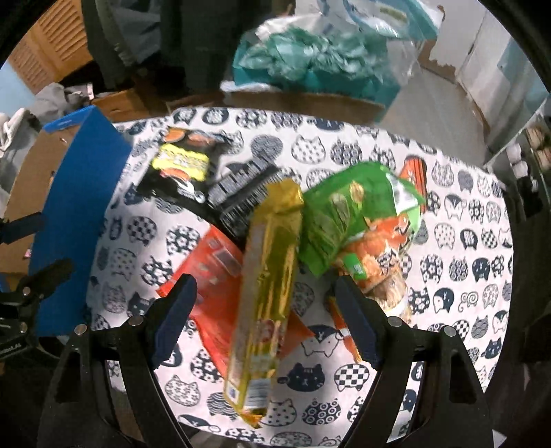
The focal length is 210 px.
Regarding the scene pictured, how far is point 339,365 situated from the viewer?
180 millimetres

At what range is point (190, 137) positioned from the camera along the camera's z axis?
21.1 cm

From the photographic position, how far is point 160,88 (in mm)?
652

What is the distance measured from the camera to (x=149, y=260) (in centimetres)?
21.5

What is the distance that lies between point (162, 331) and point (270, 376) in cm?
11.8

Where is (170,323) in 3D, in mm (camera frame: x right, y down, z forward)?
(-40, 42, 75)

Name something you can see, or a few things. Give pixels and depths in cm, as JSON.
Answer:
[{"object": "gold packet", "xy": [269, 276], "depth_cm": 15.2}]

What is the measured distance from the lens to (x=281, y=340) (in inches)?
5.95

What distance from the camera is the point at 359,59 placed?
0.259 meters

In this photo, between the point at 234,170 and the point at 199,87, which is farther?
the point at 199,87

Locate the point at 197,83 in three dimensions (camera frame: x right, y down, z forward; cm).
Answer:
(-14.0, -28.3, 34.8)

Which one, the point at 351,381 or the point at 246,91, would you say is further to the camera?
the point at 246,91

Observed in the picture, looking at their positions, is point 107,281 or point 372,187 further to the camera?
point 107,281

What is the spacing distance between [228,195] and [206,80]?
0.300m

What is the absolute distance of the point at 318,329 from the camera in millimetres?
199

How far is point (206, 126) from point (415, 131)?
901mm

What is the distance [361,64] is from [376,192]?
0.284 metres

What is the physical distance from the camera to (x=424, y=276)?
20.5cm
